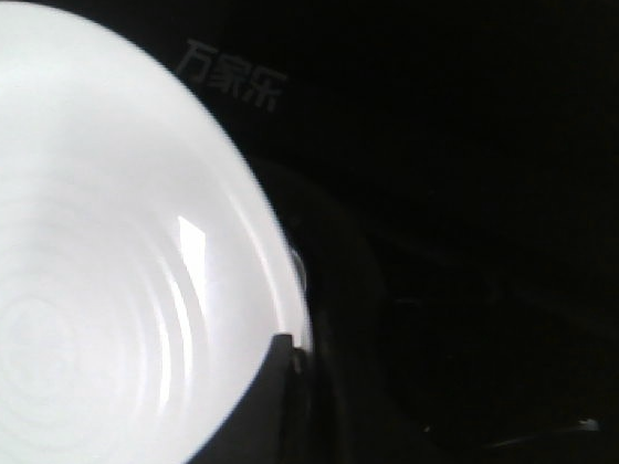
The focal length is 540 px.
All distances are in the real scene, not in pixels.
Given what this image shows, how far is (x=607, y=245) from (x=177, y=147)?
136mm

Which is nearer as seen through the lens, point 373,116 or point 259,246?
point 259,246

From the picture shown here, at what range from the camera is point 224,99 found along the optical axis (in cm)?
21.0

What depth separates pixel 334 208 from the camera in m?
0.20

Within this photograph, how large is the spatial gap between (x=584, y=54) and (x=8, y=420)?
20.2cm

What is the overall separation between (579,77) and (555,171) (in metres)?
0.03

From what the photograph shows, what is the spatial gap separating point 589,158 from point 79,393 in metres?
0.17

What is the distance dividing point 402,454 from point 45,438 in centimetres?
10.5

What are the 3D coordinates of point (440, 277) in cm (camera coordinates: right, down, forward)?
(4.4, 1.5, 18.5)

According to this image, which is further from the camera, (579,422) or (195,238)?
(579,422)

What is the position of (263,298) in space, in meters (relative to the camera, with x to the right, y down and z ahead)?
(-0.010, 0.015, 0.120)

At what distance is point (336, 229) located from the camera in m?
0.19

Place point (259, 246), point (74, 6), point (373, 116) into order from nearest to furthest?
point (259, 246)
point (373, 116)
point (74, 6)

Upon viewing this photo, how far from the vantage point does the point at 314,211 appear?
0.643ft

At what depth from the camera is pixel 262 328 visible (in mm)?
120

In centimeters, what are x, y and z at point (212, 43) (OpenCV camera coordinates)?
(-3.8, -7.4, 21.4)

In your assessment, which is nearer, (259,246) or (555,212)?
(259,246)

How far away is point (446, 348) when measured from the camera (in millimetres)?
182

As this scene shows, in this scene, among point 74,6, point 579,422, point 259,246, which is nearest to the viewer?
point 259,246

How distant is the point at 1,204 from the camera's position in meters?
0.14

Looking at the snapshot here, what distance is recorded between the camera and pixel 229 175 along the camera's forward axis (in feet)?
0.41

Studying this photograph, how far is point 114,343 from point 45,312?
0.02 m

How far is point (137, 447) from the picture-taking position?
5.07 inches
